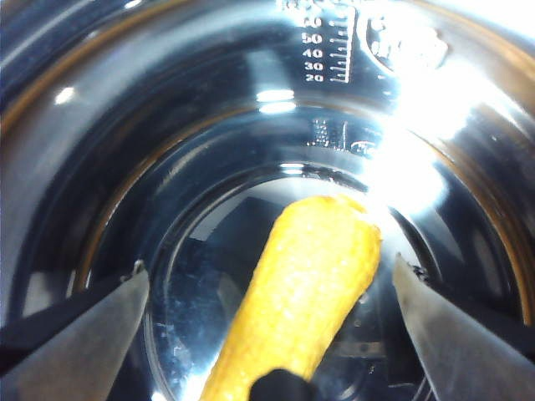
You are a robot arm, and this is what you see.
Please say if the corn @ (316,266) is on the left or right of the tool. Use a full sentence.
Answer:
For alignment with the corn @ (316,266), the direction of travel is right.
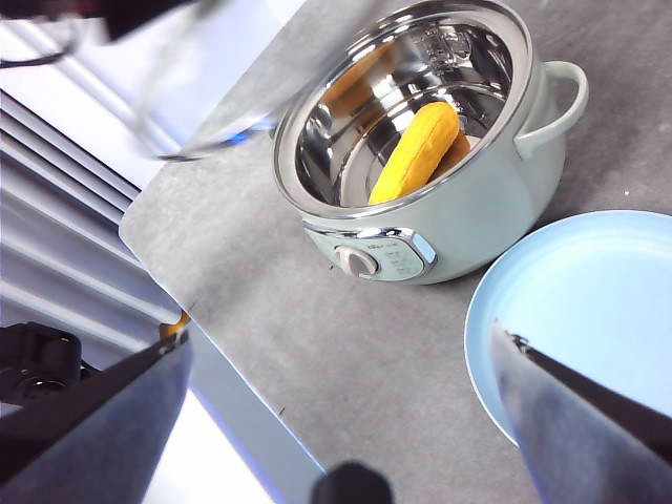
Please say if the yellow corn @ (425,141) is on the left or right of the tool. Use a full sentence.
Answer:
For alignment with the yellow corn @ (425,141), the direction of travel is right.
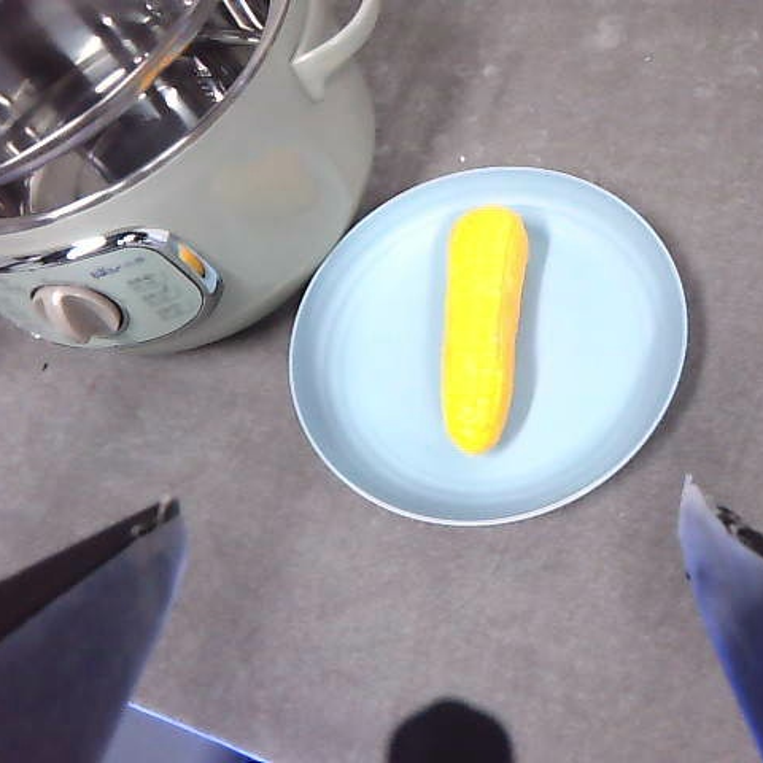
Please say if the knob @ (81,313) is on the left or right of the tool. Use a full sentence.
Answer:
For alignment with the knob @ (81,313), the direction of travel is left.
